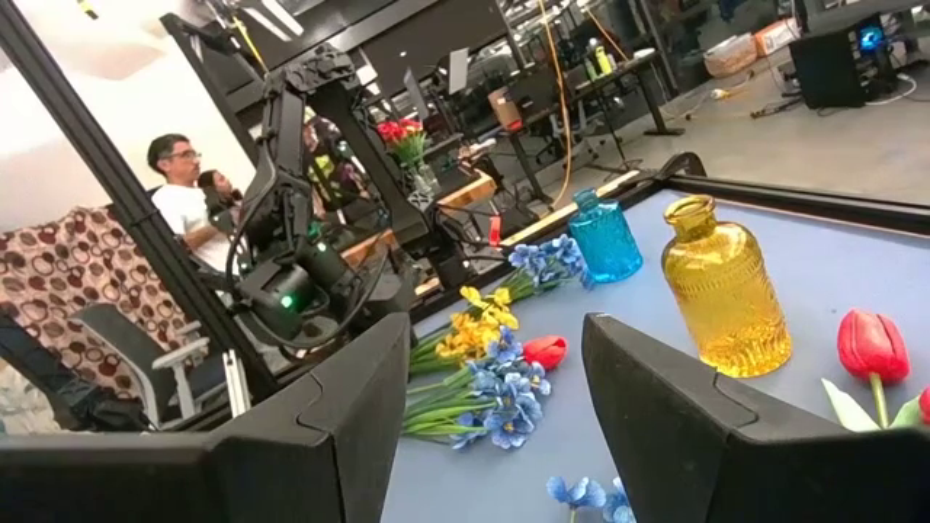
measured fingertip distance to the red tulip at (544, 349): 36 centimetres
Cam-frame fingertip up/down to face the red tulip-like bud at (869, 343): down
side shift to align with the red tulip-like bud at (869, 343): right: 23 centimetres
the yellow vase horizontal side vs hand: right
